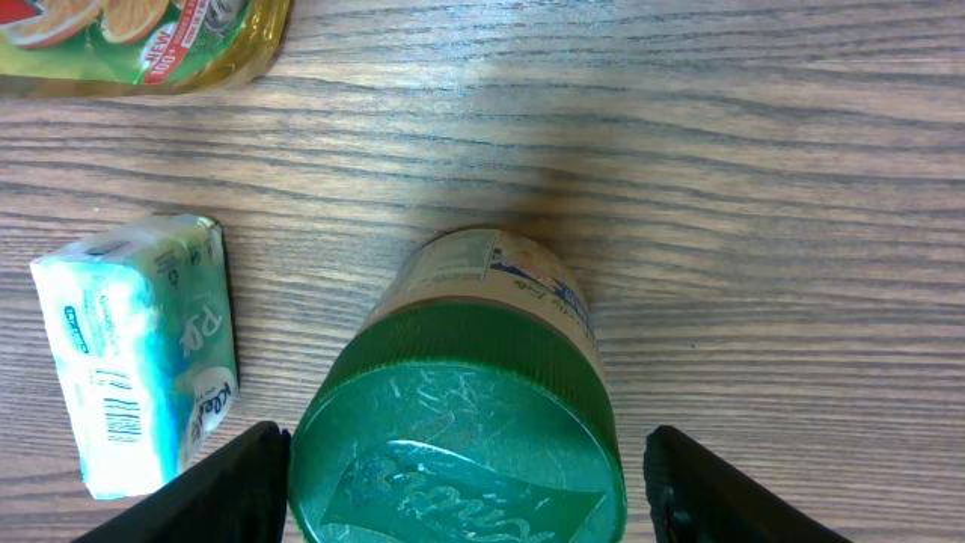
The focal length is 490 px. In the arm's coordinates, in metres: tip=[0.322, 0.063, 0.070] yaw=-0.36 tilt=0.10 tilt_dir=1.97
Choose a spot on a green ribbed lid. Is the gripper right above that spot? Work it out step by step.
Green ribbed lid: at (454, 444)
Where the gripper would land: (477, 448)
Error right in the image: about -0.004 m
Error up in the image: about 0.009 m
Image right, in the arm's axes = (cos(yaw), sin(yaw)) = (cos(-0.36), sin(-0.36)) = (0.936, -0.352)
Image up, in the arm's axes = (-sin(yaw), cos(yaw)) = (0.352, 0.936)
Move = error right * image right + error up * image up = -0.004 * (0.936, -0.352) + 0.009 * (0.352, 0.936) = (-0.001, 0.010) m
Goal = tip + move = (0.322, 0.063) + (-0.001, 0.010) = (0.321, 0.073) m
Distance to move = sqrt((-0.001)^2 + 0.010^2) = 0.010 m
Lined up (within 0.02 m)? 0.010 < 0.02, so yes
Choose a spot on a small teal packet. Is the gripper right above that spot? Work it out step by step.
Small teal packet: at (131, 287)
Where the gripper would land: (477, 448)
Error right in the image: about -0.094 m
Error up in the image: about 0.016 m
Image right, in the arm's axes = (cos(yaw), sin(yaw)) = (cos(-0.36), sin(-0.36)) = (0.936, -0.352)
Image up, in the arm's axes = (-sin(yaw), cos(yaw)) = (0.352, 0.936)
Move = error right * image right + error up * image up = -0.094 * (0.936, -0.352) + 0.016 * (0.352, 0.936) = (-0.082, 0.048) m
Goal = tip + move = (0.322, 0.063) + (-0.082, 0.048) = (0.240, 0.111) m
Distance to move = sqrt((-0.082)^2 + 0.048^2) = 0.095 m
Lined up (within 0.02 m)? 0.095 >= 0.02, so no
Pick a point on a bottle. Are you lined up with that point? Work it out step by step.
Bottle: at (85, 47)
Where the gripper would land: (477, 448)
Error right in the image: about -0.074 m
Error up in the image: about 0.072 m
Image right, in the arm's axes = (cos(yaw), sin(yaw)) = (cos(-0.36), sin(-0.36)) = (0.936, -0.352)
Image up, in the arm's axes = (-sin(yaw), cos(yaw)) = (0.352, 0.936)
Move = error right * image right + error up * image up = -0.074 * (0.936, -0.352) + 0.072 * (0.352, 0.936) = (-0.044, 0.093) m
Goal = tip + move = (0.322, 0.063) + (-0.044, 0.093) = (0.278, 0.156) m
Distance to move = sqrt((-0.044)^2 + 0.093^2) = 0.103 m
Lined up (within 0.02 m)? 0.103 >= 0.02, so no
